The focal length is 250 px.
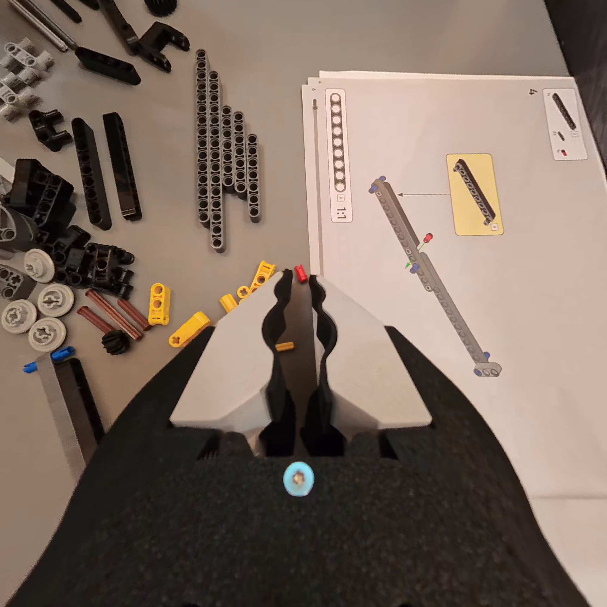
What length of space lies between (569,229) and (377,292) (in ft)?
0.435

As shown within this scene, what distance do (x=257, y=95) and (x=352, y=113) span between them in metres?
0.065

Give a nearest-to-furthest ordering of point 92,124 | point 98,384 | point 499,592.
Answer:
1. point 499,592
2. point 98,384
3. point 92,124

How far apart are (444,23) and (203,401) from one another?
28.8 cm

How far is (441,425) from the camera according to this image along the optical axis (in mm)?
63

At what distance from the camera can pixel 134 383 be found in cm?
14.2

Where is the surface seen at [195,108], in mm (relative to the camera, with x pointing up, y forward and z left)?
(129, 168, 71)

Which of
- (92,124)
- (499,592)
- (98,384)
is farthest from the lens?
(92,124)

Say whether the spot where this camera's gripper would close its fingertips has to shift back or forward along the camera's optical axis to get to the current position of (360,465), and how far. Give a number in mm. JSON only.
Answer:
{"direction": "back", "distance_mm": 101}

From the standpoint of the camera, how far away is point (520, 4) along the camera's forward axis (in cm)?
18.9

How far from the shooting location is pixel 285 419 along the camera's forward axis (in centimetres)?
14.2

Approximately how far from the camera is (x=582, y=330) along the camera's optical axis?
146 millimetres

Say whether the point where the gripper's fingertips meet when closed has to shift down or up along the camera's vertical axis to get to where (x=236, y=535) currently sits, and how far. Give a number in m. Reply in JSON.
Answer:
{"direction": "down", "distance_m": 0.054}

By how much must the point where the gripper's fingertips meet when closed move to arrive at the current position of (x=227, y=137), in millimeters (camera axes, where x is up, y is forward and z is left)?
(88, 6, 46)

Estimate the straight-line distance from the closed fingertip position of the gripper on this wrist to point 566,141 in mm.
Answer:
203

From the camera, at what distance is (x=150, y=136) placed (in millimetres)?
164

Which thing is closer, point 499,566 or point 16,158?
point 499,566

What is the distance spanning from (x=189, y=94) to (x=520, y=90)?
22.7 cm

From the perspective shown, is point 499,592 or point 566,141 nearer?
point 499,592

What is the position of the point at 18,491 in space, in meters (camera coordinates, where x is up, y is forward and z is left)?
(-0.097, 0.132, 0.148)

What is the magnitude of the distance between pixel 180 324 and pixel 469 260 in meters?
0.178

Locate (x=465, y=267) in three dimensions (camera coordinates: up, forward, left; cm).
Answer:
(2.2, 15.5, -9.9)

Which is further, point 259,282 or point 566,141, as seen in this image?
point 566,141

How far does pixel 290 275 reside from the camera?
13.6cm

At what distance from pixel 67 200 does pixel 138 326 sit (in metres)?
0.084

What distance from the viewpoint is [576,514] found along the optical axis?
5.31 inches

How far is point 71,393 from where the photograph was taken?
0.440 ft
